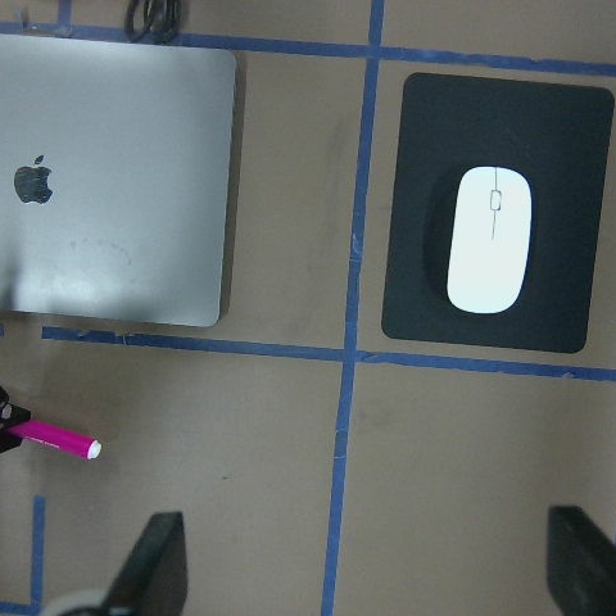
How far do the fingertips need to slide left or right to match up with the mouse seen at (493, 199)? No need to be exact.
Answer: Right by 12 cm.
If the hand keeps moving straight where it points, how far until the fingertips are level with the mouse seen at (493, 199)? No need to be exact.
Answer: 30 cm.
